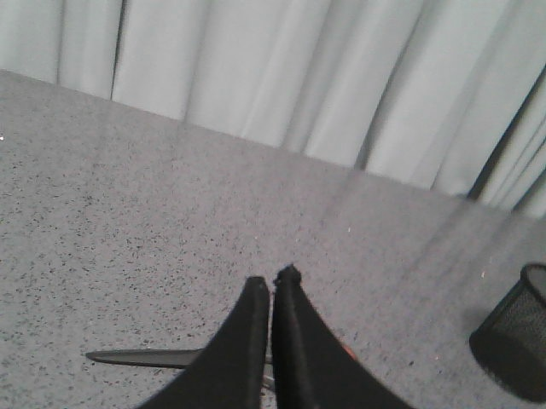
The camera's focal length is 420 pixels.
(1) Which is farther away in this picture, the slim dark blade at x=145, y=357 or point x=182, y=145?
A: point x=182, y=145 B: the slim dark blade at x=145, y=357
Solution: A
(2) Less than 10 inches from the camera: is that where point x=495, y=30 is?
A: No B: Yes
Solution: A
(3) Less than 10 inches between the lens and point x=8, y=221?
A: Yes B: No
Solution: B
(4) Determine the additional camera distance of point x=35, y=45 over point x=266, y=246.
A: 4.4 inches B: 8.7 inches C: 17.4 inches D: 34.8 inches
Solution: A
